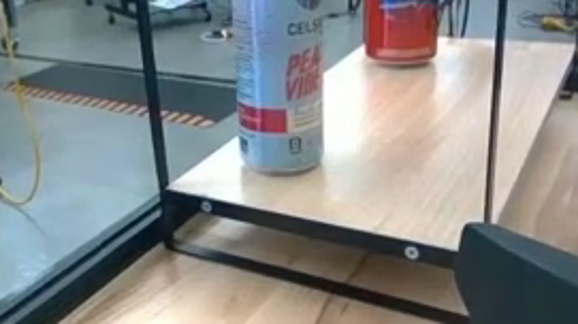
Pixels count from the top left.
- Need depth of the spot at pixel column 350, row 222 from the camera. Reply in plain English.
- Roughly 42.4 cm from the viewpoint.
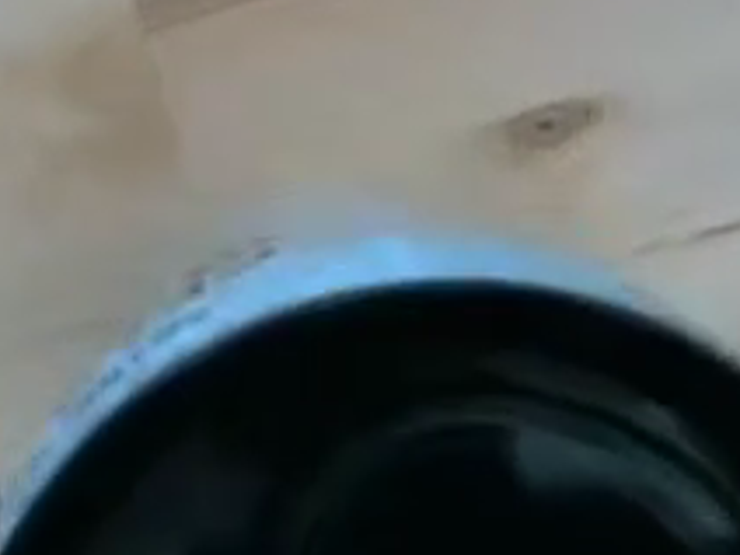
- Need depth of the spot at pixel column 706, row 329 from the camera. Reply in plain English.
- Roughly 22.3 cm from the viewpoint.
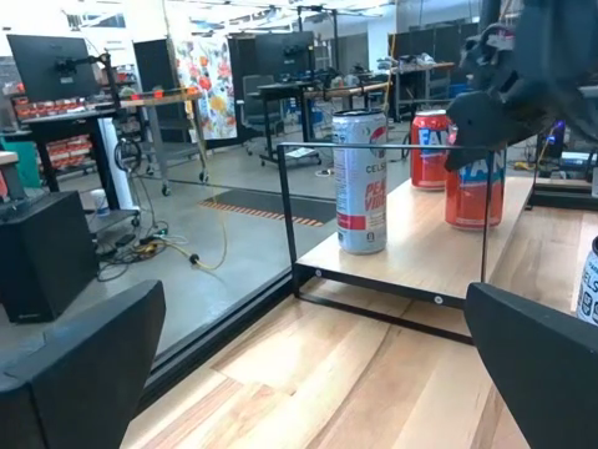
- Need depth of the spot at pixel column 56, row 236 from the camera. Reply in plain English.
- Roughly 202.1 cm from the viewpoint.
